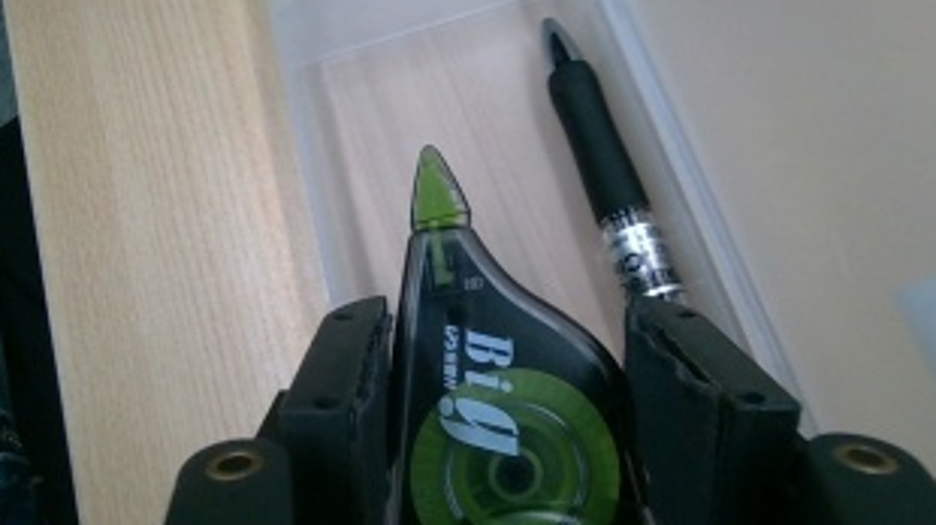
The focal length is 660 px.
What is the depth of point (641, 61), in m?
0.158
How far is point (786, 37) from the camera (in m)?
0.156
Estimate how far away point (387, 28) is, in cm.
16.9
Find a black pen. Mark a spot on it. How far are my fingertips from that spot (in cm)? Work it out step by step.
Where the fingertips would meet: at (503, 339), depth ≈ 11.2 cm
Black pen: at (611, 179), depth ≈ 14.1 cm
Forward = object depth - fingertip depth = 14.1 - 11.2 = 2.9 cm
Right of the fingertips ≈ 2.5 cm
Down from the fingertips ≈ -3.3 cm
Distance = sqrt(forward^2 + right^2 + down^2) = sqrt(2.9^2 + 2.5^2 + (-3.3)^2) = 5.1 cm
